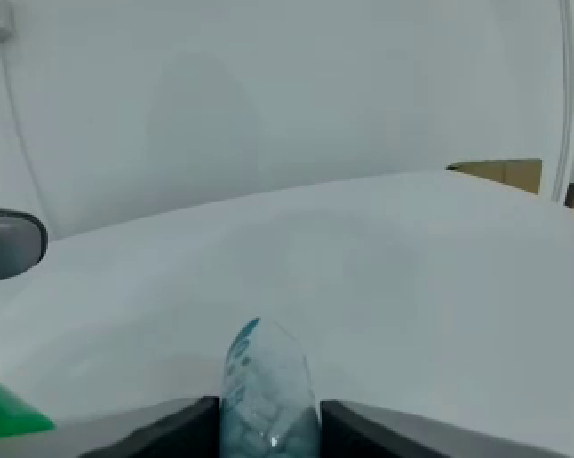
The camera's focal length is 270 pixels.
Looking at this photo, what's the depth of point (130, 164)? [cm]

From where the picture was taken, point (130, 164) is about 50.4 cm away.

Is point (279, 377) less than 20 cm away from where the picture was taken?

yes

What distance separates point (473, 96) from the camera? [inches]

From the lens, point (473, 96) is about 28.0 in away.

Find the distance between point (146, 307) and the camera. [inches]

Measured from the camera, point (146, 307) is 7.5 in away.

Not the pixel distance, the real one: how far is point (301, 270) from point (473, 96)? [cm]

Between point (301, 270) and point (473, 96), the distance is 86.7 cm.

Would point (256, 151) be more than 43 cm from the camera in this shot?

yes

